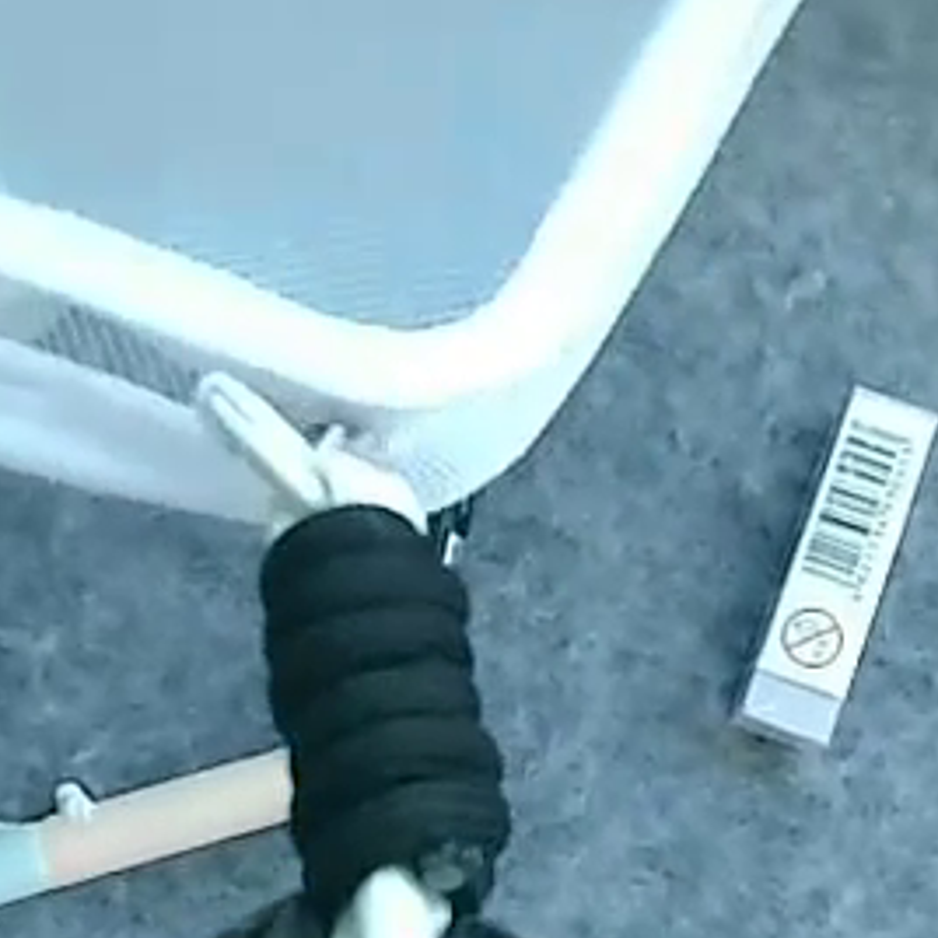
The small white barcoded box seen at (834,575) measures 1.6 centimeters across.
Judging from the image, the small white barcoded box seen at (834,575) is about 6.1 centimeters long.
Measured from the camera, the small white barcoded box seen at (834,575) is 26.3 centimeters away.
